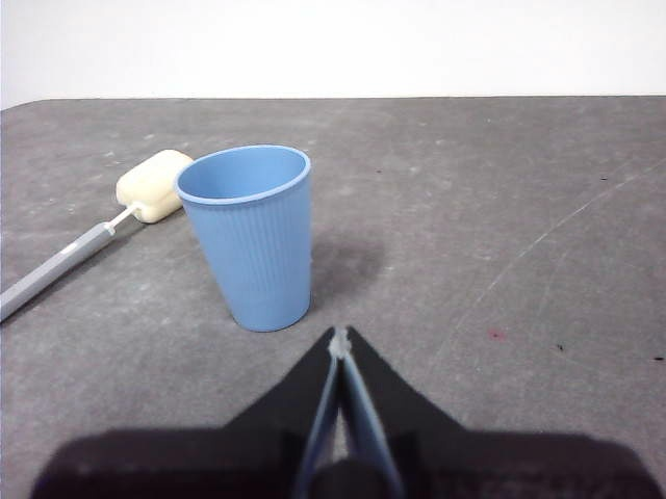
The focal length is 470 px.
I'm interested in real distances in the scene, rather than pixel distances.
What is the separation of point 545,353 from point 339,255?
0.568ft

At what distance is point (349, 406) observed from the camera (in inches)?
4.27

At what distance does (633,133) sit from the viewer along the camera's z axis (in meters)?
0.538

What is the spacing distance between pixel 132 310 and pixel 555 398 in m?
0.288

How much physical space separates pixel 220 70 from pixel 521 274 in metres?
0.642

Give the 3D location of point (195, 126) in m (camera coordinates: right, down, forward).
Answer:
(-0.219, -0.183, 0.705)

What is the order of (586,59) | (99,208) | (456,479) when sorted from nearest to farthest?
(456,479), (99,208), (586,59)

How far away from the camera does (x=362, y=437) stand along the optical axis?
9.4 cm

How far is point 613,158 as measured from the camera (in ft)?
1.601

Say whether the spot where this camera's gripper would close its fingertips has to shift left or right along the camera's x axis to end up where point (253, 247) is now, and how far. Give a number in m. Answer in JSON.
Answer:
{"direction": "left", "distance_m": 0.051}

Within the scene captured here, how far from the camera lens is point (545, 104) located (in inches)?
25.56

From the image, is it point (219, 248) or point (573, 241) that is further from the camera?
point (573, 241)

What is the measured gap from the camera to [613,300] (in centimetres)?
31.2

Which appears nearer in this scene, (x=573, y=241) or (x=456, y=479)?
(x=456, y=479)

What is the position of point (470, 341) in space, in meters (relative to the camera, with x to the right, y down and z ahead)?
(0.081, 0.059, 0.294)

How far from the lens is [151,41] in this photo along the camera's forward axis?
0.791 meters

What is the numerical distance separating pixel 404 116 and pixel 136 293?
44.4 cm

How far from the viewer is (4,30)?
0.851m

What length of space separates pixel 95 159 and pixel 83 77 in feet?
1.157

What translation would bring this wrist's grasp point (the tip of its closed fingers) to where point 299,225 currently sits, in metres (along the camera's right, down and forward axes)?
(-0.025, -0.040, 0.147)

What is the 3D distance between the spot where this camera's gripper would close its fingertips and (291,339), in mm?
182

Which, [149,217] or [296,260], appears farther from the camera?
[149,217]

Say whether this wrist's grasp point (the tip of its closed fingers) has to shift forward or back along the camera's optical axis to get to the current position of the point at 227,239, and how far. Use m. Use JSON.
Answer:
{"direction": "forward", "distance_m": 0.133}

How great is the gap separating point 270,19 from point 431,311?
1.917 ft

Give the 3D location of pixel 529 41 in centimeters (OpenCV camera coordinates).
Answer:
(25.5, -28.2, 64.1)

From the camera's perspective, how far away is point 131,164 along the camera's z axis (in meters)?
0.594

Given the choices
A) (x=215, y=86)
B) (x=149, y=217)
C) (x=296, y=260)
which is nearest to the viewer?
(x=296, y=260)
